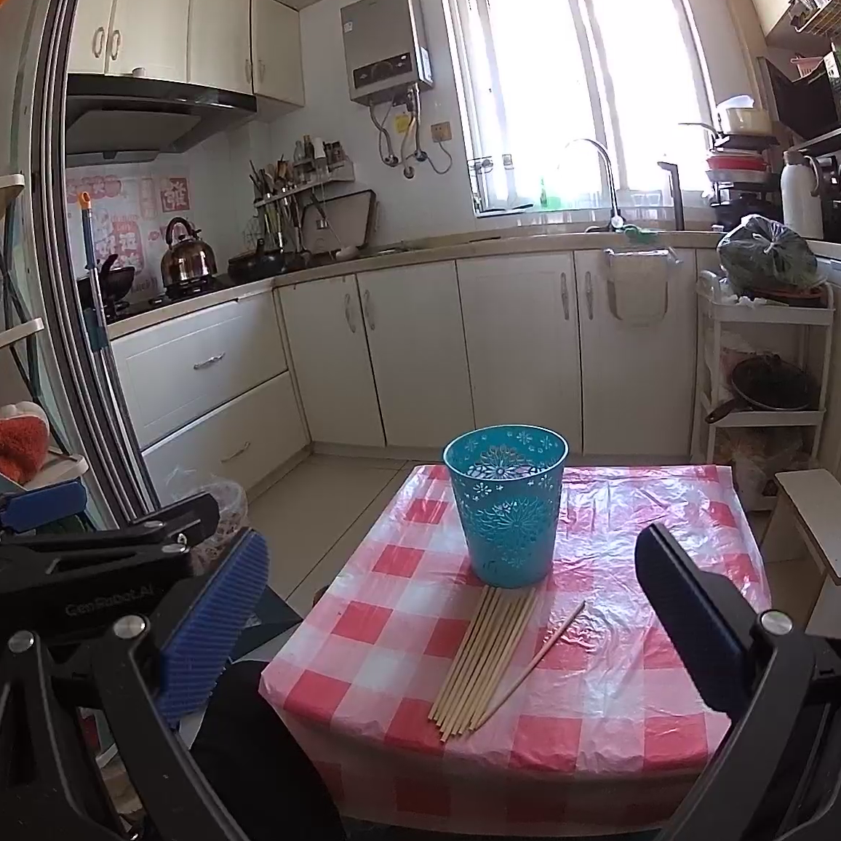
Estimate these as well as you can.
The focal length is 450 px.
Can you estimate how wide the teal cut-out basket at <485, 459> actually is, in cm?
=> About 11.2 cm.
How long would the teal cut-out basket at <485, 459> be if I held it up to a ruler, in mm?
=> around 191 mm
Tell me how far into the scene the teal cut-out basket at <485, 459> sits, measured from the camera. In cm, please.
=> Maybe 53.8 cm.
